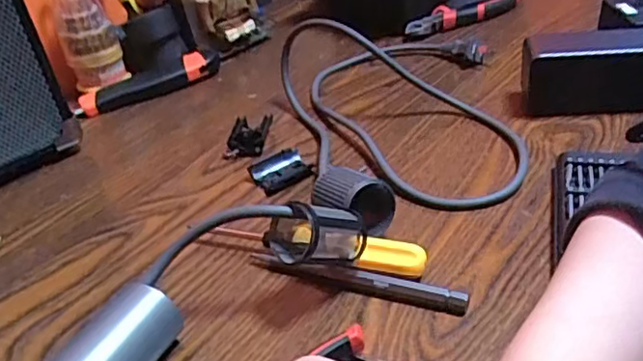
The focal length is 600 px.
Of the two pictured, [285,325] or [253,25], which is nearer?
[285,325]

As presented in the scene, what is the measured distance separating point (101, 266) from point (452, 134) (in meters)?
0.27

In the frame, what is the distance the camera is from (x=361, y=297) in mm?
346

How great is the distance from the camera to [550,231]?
36.9 cm

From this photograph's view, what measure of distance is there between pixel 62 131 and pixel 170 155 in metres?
0.09

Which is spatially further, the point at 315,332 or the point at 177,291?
the point at 177,291

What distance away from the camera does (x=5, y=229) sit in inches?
17.65

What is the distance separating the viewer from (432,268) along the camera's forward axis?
0.36 metres

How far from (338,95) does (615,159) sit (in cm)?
25.8

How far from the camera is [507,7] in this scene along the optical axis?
2.213ft

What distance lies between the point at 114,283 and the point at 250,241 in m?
0.09

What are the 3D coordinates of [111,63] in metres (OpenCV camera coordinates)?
(-0.200, -0.113, 0.603)

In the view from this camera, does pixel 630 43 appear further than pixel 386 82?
No

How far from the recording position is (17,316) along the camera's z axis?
0.37 metres

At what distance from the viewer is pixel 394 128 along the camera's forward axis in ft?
1.64

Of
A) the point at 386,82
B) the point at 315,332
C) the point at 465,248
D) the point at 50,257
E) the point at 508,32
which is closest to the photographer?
the point at 315,332

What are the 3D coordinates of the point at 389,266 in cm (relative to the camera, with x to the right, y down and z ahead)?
(4.0, 5.0, 34.5)

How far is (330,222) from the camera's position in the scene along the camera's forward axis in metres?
0.33

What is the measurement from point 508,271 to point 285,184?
0.592 feet

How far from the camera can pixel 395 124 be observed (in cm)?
50.9

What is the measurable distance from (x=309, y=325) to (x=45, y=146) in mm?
295

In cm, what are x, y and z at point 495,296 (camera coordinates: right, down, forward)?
(9.9, 6.6, 33.0)

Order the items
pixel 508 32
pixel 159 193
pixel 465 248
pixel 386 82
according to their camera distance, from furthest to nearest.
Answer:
pixel 508 32 → pixel 386 82 → pixel 159 193 → pixel 465 248
